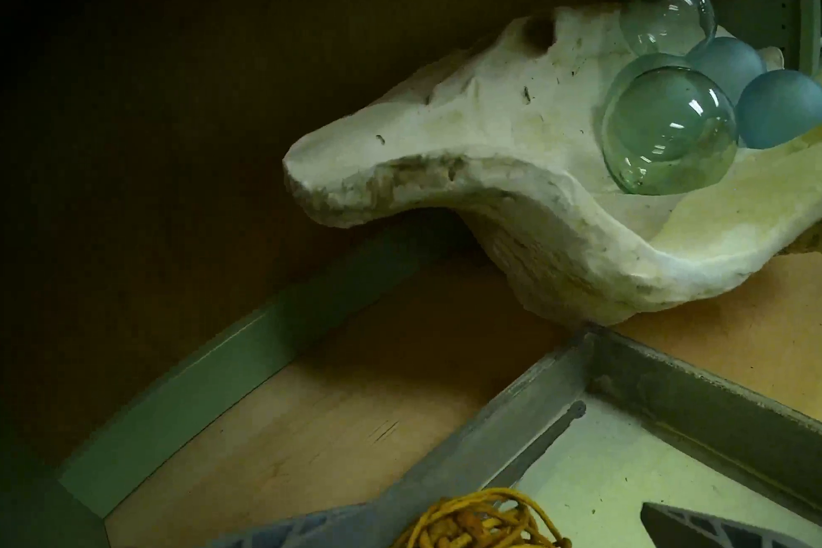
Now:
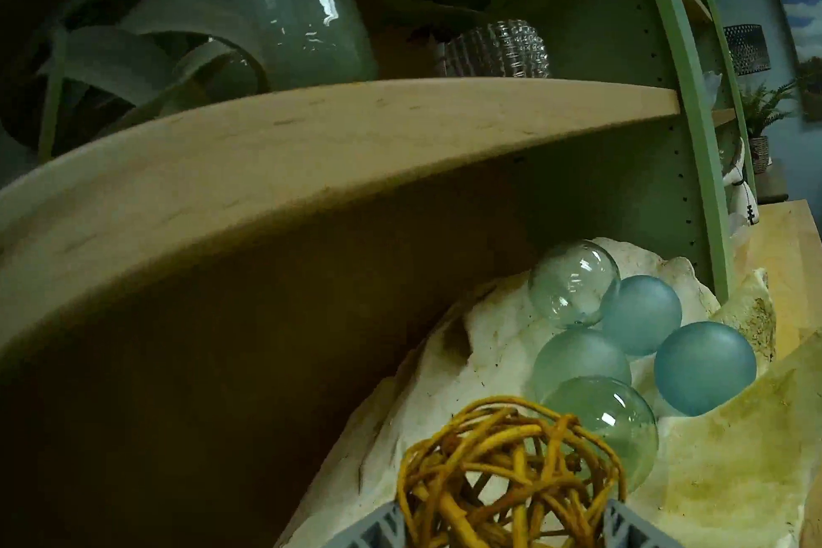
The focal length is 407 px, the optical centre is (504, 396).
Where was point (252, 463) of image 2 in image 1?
[305, 99]
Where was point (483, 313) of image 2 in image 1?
[572, 14]
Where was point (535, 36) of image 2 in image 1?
out of view
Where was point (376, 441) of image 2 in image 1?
[447, 78]
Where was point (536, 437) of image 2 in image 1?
moved
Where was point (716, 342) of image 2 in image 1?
[803, 84]
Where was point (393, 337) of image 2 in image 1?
[465, 31]
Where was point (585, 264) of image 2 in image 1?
out of view
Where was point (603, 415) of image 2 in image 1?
[690, 101]
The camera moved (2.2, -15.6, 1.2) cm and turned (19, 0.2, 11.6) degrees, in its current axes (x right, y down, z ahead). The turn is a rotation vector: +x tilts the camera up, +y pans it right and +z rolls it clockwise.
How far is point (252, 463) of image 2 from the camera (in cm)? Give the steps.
Same point in image 1: (305, 99)
Lens distortion: too large to triangulate
Estimated depth ≈ 33.6 cm
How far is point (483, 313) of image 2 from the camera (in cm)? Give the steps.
Same point in image 1: (572, 14)
Lens distortion: too large to triangulate
Estimated depth ≈ 42.3 cm
